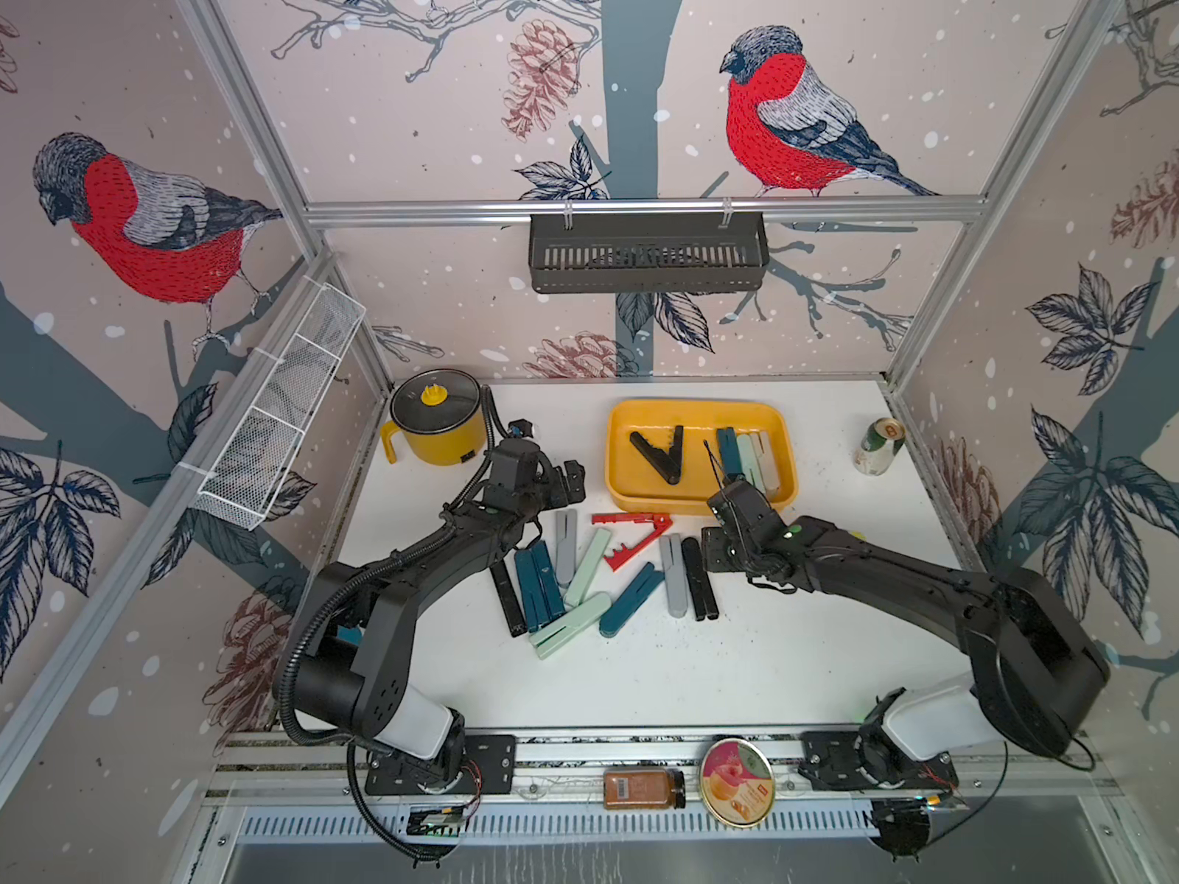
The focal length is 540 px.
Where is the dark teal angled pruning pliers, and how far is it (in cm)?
(646, 583), 90.2 cm
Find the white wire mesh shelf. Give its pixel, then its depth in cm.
(247, 471), 80.9 cm
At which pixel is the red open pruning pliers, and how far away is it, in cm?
(620, 558), 94.2 cm
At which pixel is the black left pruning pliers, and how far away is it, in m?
(516, 624), 0.858 m
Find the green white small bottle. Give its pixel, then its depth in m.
(883, 439), 0.987 m
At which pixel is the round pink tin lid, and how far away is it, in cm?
(737, 782), 70.0 cm
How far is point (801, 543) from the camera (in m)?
0.623
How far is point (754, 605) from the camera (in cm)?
90.0
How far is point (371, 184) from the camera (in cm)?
92.9
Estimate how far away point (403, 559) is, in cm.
50.5
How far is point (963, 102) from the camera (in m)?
0.841
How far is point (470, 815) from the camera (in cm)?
71.5
